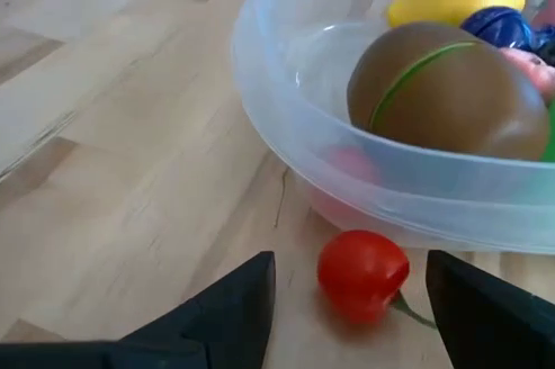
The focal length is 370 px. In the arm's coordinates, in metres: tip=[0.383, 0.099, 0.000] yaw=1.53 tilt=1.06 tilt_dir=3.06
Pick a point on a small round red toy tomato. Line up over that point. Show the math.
Small round red toy tomato: at (364, 273)
Where the gripper would land: (356, 265)
Error right in the image ≈ 0.000 m
Error up in the image ≈ -0.007 m
Image right, in the arm's axes = (cos(yaw), sin(yaw)) = (cos(1.53), sin(1.53)) = (0.041, 0.999)
Image up, in the arm's axes = (-sin(yaw), cos(yaw)) = (-0.999, 0.041)
Move = error right * image right + error up * image up = 0.000 * (0.041, 0.999) + (-0.007) * (-0.999, 0.041) = (0.007, 0.000) m
Goal = tip + move = (0.383, 0.099) + (0.007, 0.000) = (0.390, 0.099) m
Length of the move = sqrt(0.007^2 + 0.000^2) = 0.007 m
Lined up to begin with (within 0.02 m)? 0.007 < 0.02, so yes
